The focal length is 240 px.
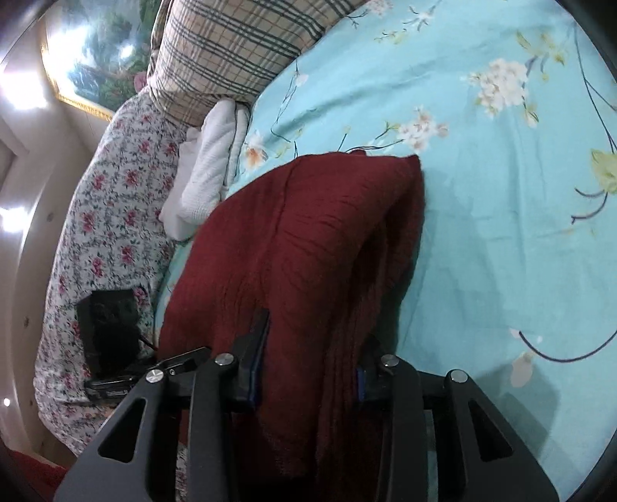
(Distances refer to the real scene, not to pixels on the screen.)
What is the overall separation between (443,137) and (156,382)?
0.681ft

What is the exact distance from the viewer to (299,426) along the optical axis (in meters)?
0.07

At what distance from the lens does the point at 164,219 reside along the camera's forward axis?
605 millimetres

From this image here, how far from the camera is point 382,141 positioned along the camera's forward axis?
17.7 cm

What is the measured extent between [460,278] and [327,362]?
0.08 m

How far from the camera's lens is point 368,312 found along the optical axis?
96 millimetres

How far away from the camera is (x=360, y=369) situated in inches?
2.98

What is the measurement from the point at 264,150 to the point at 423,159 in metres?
0.30

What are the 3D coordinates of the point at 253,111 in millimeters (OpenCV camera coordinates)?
(-121, -330, 467)

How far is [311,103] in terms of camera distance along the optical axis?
276 millimetres

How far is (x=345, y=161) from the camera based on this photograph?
138 mm

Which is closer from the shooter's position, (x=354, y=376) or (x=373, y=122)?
(x=354, y=376)

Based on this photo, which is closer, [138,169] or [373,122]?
[373,122]

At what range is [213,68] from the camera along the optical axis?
0.38 meters

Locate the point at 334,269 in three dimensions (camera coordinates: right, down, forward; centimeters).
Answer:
(1.2, 0.6, 9.6)

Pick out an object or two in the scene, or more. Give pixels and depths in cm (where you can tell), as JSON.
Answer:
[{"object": "flowered quilt", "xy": [116, 201], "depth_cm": 47.0}, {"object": "turquoise floral bedsheet", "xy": [501, 216], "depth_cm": 9.1}, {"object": "plaid pillow", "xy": [235, 50]}, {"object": "folded white cloth", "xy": [208, 174], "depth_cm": 45.7}]

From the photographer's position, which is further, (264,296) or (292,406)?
(264,296)

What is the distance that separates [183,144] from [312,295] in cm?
74.6
